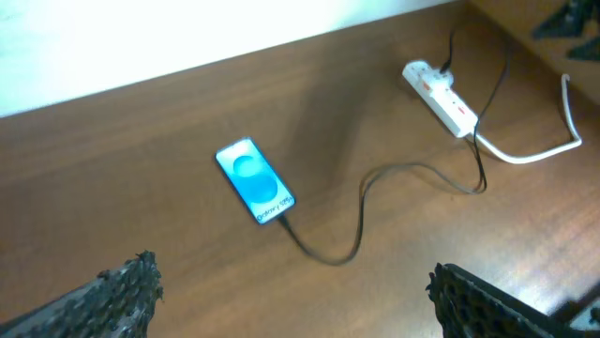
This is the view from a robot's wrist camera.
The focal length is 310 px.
The approach depth from the fingertips to the phone located at (x=263, y=192) is about 38.4 centimetres.
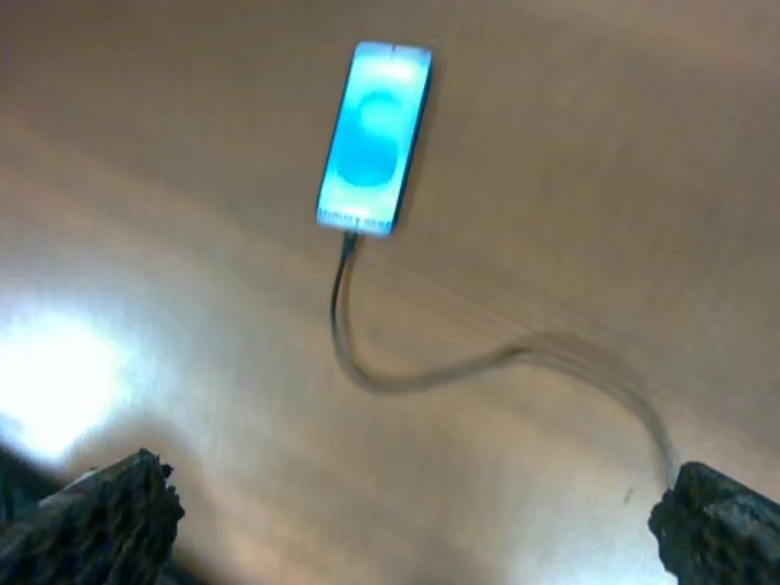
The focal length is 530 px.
The approach depth from the fingertips to the phone located at (x=385, y=90) is about 44.2 centimetres.
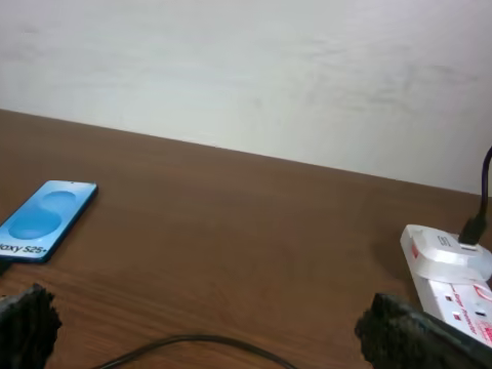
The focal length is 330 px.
The approach depth from the fingertips to the phone located at (x=25, y=241) is about 22.7 centimetres.
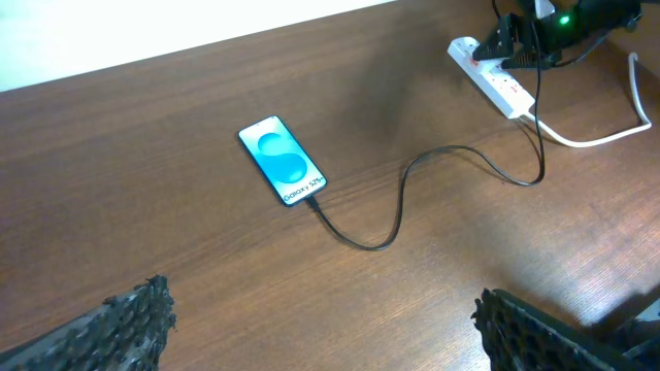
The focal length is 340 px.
The approach depth from the fingertips to the phone located at (x=292, y=173) is about 40.2 centimetres.
